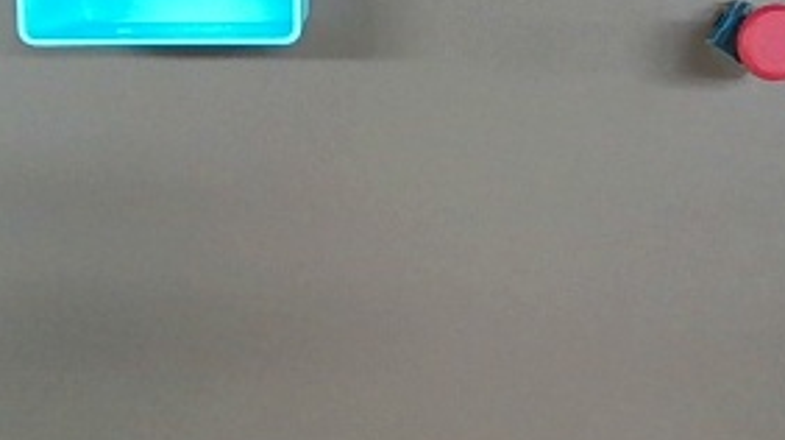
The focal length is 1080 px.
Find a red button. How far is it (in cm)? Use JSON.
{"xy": [775, 40], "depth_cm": 54.3}
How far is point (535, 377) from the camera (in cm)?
64.4
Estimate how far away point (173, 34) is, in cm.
58.0
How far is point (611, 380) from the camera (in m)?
0.64
